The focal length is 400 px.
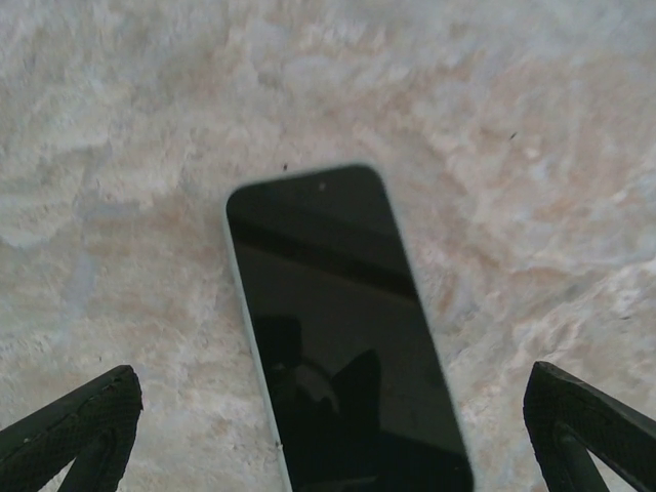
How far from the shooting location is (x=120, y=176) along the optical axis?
0.563 ft

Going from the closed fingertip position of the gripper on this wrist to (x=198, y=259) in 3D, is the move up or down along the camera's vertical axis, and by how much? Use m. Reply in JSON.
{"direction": "up", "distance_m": 0.028}

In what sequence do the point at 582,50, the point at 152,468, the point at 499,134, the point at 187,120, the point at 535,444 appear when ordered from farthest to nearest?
the point at 582,50
the point at 499,134
the point at 187,120
the point at 152,468
the point at 535,444

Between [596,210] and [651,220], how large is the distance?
3.3 centimetres

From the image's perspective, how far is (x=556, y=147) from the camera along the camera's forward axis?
0.700 feet

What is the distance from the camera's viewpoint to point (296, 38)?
0.203 m

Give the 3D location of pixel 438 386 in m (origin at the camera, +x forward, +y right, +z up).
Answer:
(0.165, 0.046, -0.057)

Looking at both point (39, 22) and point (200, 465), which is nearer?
point (200, 465)

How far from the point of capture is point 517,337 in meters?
0.183

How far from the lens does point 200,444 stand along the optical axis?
152mm

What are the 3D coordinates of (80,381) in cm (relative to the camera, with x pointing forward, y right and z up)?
(15.0, -9.3, -5.0)

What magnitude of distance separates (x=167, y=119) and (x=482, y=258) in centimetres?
15.9

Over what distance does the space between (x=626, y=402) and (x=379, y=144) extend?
0.167 metres

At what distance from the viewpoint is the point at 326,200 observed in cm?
17.6

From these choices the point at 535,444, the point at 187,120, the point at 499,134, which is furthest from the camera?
the point at 499,134

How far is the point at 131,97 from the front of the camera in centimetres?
18.1

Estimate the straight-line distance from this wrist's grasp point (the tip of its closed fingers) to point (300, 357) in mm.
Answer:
63

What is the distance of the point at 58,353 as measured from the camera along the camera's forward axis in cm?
15.1

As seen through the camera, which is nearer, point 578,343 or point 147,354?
point 147,354

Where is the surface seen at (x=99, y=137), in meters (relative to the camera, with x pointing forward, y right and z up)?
(0.174, -0.099, 0.048)

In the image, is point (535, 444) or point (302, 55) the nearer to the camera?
point (535, 444)

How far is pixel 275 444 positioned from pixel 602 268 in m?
0.177

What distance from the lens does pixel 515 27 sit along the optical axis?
0.230 metres

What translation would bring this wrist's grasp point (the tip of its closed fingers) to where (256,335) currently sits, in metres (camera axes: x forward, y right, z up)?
(0.060, -0.029, -0.001)

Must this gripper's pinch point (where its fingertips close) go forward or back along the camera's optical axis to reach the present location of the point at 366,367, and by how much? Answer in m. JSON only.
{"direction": "forward", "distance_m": 0.066}

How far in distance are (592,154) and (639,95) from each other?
56 millimetres
